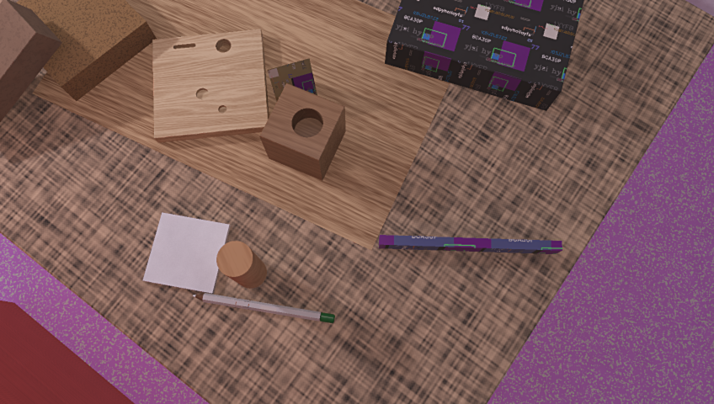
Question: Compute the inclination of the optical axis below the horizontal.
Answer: 74°.

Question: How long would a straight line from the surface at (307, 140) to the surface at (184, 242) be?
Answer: 6.3 in.

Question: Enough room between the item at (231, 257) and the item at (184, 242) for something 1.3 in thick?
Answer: No.

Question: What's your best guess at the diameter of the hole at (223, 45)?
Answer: 0.7 in.

